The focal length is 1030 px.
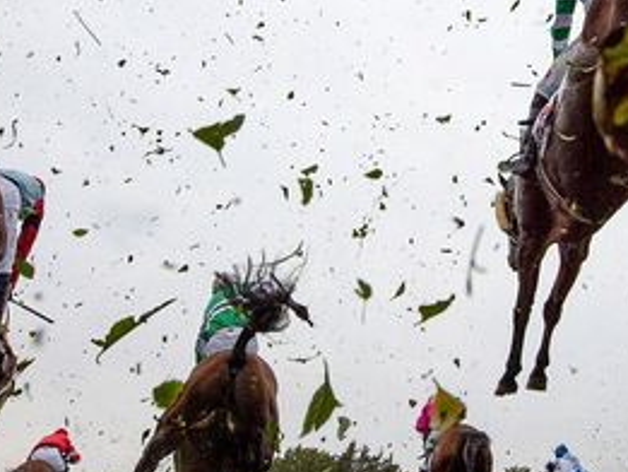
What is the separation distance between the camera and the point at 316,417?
419 centimetres

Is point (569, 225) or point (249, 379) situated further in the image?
point (249, 379)

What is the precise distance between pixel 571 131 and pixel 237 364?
4269 millimetres

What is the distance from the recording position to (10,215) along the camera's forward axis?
910 centimetres

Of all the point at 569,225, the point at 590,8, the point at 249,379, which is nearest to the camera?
the point at 590,8

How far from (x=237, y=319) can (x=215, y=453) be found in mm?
1311

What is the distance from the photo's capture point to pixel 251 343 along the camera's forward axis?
30.3 feet

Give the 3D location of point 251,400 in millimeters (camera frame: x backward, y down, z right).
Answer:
(-8931, 1380, -496)

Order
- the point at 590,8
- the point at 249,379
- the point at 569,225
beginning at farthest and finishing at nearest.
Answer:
the point at 249,379 > the point at 569,225 > the point at 590,8

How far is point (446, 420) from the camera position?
3939mm

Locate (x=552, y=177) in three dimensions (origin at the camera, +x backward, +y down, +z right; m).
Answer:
(-6.13, -0.36, 1.45)

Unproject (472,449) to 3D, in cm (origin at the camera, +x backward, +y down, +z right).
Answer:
(-1371, 284, 213)

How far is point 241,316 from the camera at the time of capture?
9.87 m

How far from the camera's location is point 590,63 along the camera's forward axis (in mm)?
5052

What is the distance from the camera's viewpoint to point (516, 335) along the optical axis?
7902mm

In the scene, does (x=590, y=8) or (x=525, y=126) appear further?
(x=525, y=126)

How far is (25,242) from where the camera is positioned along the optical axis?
9.92 m

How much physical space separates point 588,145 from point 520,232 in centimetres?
163

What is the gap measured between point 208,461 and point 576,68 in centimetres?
539

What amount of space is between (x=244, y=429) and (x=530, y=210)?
3.37 m

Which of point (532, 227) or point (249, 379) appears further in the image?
point (249, 379)

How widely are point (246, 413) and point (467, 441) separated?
18.7 feet

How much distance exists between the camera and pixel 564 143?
576 cm
